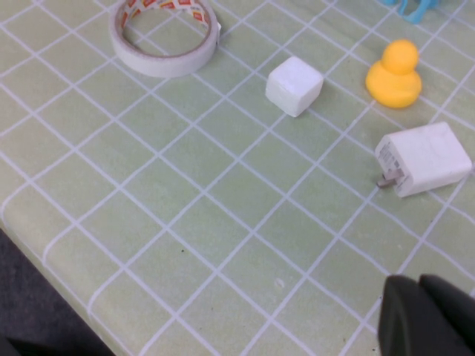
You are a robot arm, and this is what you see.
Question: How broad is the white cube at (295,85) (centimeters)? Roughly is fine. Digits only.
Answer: 4

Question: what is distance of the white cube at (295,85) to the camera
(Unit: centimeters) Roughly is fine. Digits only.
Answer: 37

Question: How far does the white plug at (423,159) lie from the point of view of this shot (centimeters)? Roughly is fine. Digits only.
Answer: 34

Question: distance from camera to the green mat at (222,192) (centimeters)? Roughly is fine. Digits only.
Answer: 35

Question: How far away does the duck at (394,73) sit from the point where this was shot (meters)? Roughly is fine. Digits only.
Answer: 0.39

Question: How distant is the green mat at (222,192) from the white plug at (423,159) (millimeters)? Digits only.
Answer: 155

